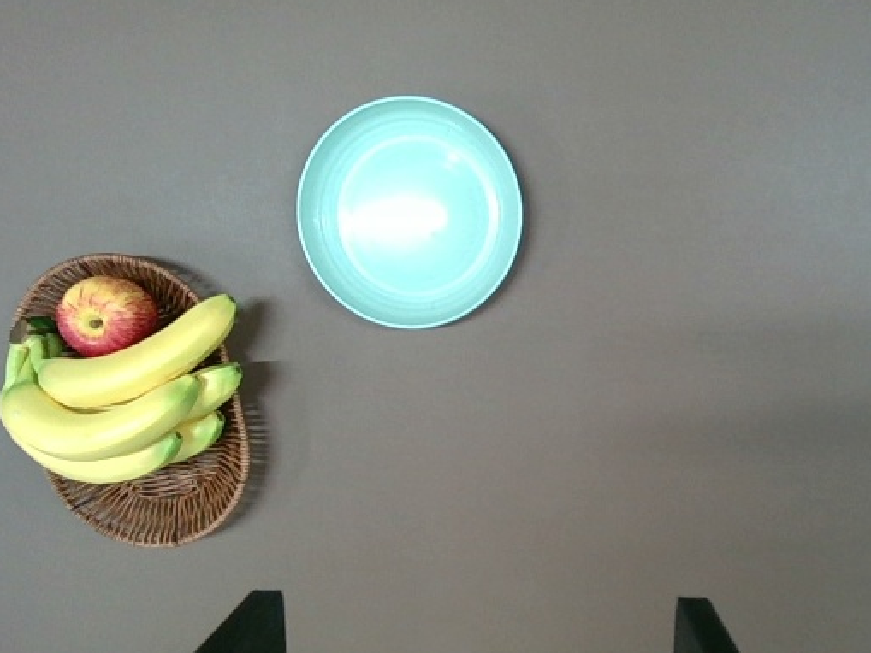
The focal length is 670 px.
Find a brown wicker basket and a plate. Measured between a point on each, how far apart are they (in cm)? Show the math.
Brown wicker basket: at (183, 501), depth ≈ 64.9 cm
Plate: at (408, 199), depth ≈ 59.4 cm
Offset across the image ≈ 36.4 cm
Depth offset = 64.9 - 59.4 = 5.5 cm
Straight-line distance = sqrt(offset across the image^2 + depth offset^2) = sqrt(36.4^2 + 5.5^2) = 36.8 cm
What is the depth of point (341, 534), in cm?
66.2
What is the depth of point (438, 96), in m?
0.583
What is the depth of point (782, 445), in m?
0.632
